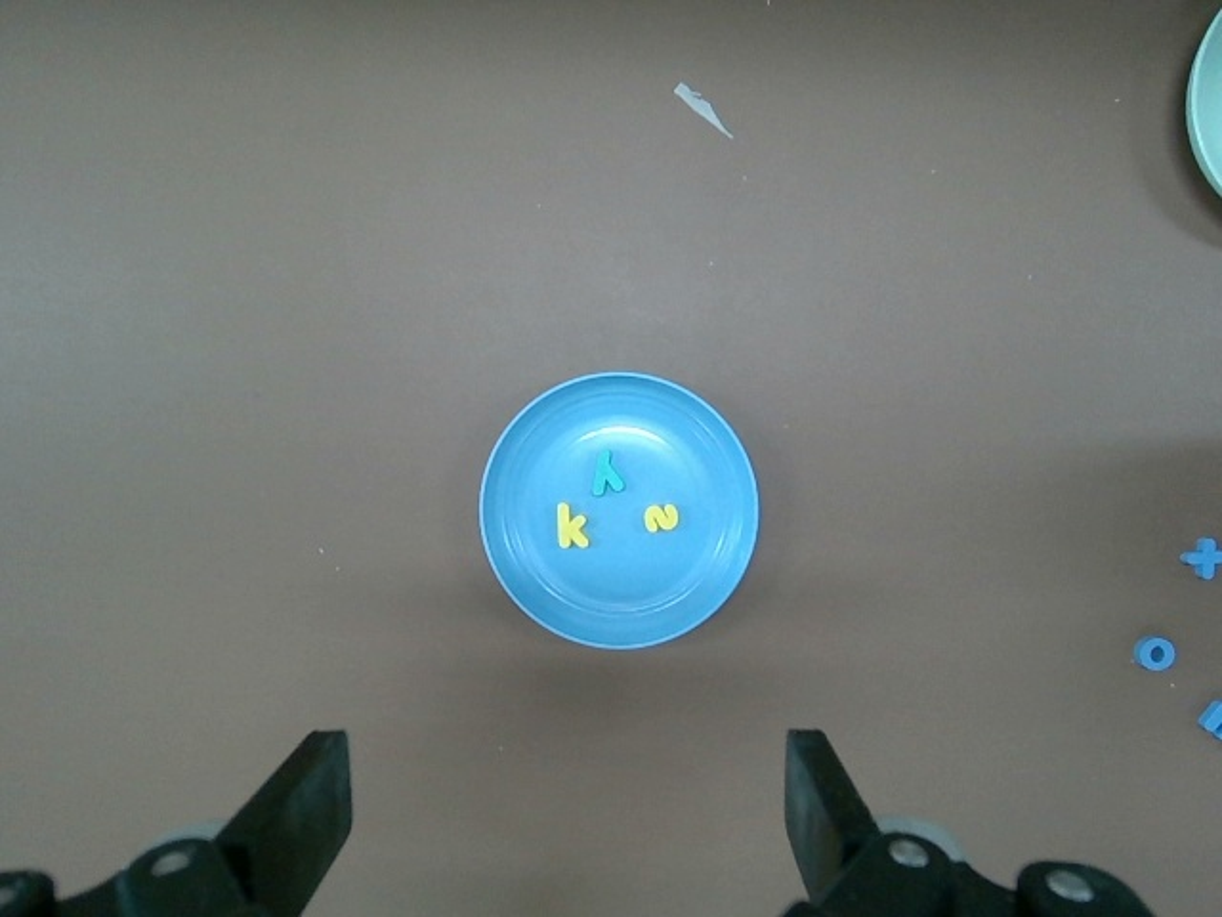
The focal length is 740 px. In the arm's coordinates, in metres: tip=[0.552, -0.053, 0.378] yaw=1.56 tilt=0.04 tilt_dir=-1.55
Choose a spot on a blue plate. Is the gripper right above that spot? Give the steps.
Blue plate: pixel (617, 495)
Spot straight below the gripper: (623, 505)
Gap right in the picture ≈ -0.004 m
Gap up in the picture ≈ 0.007 m
Picture right, in the arm's axes = (cos(yaw), sin(yaw)) = (cos(1.56), sin(1.56)) = (0.011, 1.000)
Picture up, in the arm's axes = (-sin(yaw), cos(yaw)) = (-1.000, 0.011)
Move = gap right × picture right + gap up × picture up = -0.004 × (0.011, 1.000) + 0.007 × (-1.000, 0.011) = (-0.007, -0.004) m
New position = tip + move = (0.552, -0.053) + (-0.007, -0.004) = (0.545, -0.057) m
Distance to move = √((-0.007)² + (-0.004)²) = 0.008 m
Lined up (within 0.02 m)? 0.008 < 0.02, so yes
